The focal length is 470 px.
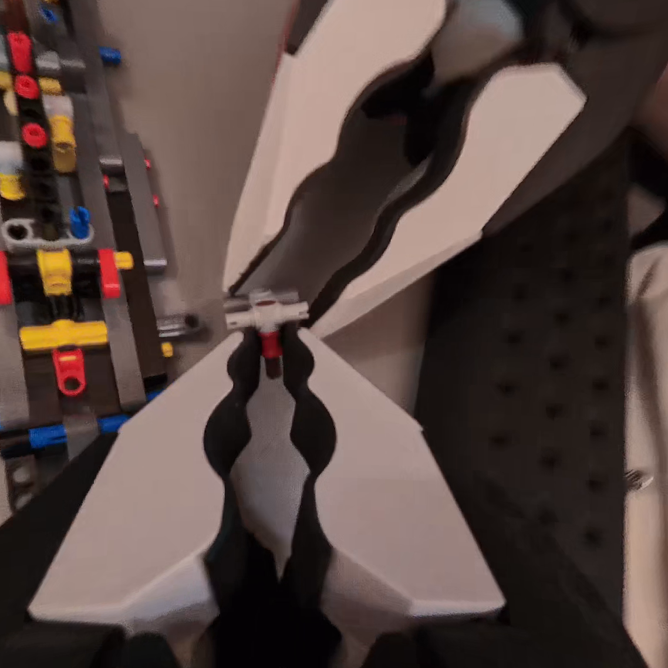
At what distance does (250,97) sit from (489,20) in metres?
0.10

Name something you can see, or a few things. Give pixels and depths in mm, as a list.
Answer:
- long lego chassis (31,191): 122 mm
- red pin (268,344): 139 mm

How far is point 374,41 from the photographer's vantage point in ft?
0.43

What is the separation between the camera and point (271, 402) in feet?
0.55

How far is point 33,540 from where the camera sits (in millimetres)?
64

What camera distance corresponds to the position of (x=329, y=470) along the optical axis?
0.08m

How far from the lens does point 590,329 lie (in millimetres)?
225

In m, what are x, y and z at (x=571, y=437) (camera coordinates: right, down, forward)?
(0.092, 0.044, 0.197)

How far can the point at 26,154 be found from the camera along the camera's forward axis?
0.13m

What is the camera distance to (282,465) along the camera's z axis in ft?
0.53

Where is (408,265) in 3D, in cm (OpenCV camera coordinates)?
(2.0, -1.8, 14.8)

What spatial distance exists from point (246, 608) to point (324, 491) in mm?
87

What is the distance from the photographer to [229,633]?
132 millimetres
